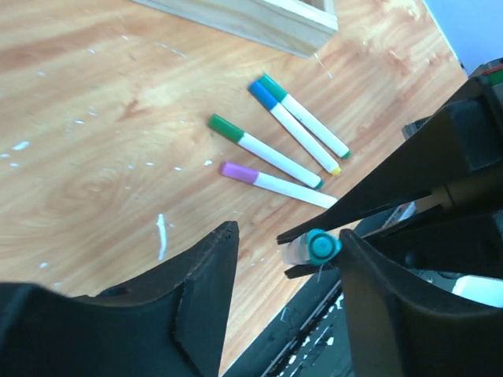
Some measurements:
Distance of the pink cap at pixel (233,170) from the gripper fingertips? 14.8 centimetres
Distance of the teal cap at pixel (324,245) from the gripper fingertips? 3.5 centimetres
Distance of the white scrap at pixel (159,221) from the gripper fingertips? 14.1 centimetres
